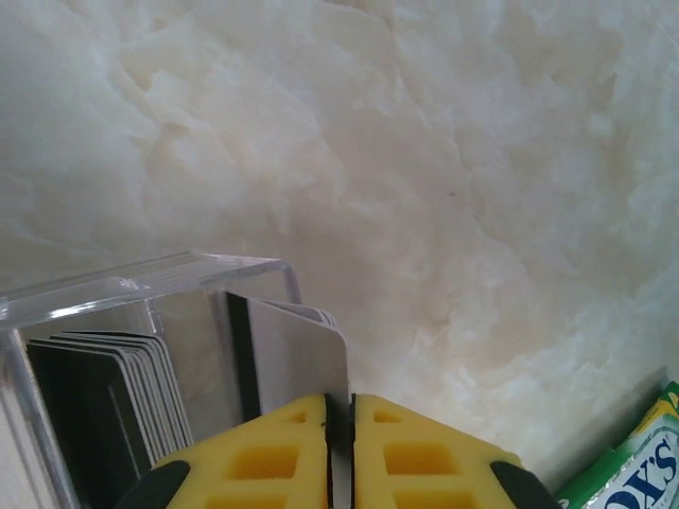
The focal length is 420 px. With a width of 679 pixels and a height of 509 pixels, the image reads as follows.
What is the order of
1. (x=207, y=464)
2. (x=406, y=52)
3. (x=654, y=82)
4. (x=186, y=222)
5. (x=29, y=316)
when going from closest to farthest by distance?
(x=207, y=464)
(x=29, y=316)
(x=186, y=222)
(x=406, y=52)
(x=654, y=82)

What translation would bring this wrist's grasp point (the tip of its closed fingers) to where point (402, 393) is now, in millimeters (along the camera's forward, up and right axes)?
(95, -26, 28)

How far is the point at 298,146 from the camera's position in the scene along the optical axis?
16.2 centimetres

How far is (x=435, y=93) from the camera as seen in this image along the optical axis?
0.178 meters

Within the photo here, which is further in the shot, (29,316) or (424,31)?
(424,31)

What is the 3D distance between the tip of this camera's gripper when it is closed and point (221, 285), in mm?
82

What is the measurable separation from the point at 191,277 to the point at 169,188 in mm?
33

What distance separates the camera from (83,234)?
14.2cm

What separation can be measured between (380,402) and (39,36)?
0.500 ft

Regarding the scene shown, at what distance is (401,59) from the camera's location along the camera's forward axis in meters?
0.172

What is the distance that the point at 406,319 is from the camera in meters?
0.185

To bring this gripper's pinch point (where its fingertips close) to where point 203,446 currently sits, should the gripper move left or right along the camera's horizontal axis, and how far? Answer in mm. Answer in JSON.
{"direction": "left", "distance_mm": 23}

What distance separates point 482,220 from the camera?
0.631ft

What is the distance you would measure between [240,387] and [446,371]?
0.312 ft

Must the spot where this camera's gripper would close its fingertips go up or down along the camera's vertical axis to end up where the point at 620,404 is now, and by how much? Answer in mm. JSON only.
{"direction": "down", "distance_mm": 47}

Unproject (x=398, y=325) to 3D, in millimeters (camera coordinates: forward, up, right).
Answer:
(184, -29, 26)

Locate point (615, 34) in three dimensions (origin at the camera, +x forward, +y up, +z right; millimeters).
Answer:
(206, 112, 138)

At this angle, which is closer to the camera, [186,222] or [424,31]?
[186,222]

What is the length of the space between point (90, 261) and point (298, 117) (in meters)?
0.091

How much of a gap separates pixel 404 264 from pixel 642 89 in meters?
0.161

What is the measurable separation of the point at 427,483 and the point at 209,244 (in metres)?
0.120

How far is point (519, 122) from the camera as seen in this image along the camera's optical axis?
19.3 centimetres

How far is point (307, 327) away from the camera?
94 mm

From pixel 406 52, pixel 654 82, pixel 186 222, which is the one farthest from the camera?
pixel 654 82

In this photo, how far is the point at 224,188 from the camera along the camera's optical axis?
0.155 meters

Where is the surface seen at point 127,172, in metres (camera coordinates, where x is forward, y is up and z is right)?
(0.144, 0.030, -0.074)
